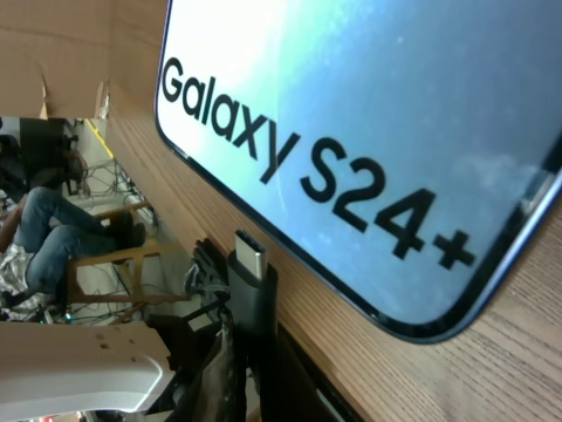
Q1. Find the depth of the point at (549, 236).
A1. Roughly 0.248 meters

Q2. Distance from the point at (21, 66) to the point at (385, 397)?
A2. Roughly 0.774 meters

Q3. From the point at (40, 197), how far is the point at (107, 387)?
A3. Roughly 1.933 meters

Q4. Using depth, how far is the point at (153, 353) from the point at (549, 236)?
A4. Roughly 0.304 meters

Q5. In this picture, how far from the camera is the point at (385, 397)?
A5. Roughly 0.357 meters

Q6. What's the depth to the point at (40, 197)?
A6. Roughly 1.860 meters

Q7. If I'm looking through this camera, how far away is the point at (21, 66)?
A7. Roughly 0.657 meters

